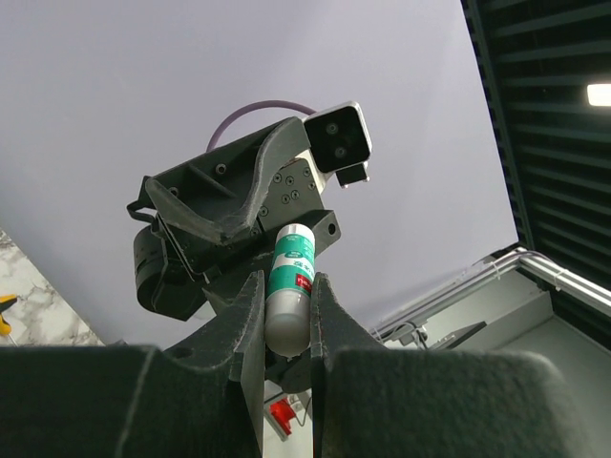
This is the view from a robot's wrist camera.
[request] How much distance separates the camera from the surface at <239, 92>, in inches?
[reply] about 27.2 inches
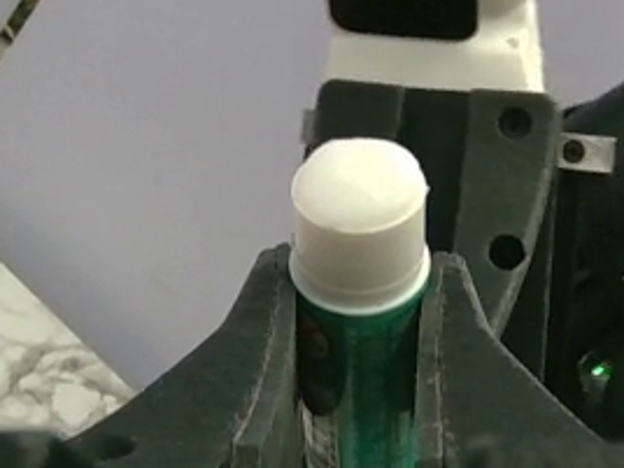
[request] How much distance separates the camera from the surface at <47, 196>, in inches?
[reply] about 36.6 inches
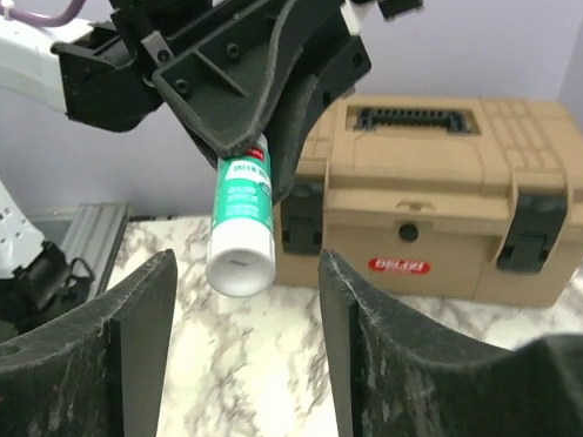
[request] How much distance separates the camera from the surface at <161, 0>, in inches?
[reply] about 10.4 inches
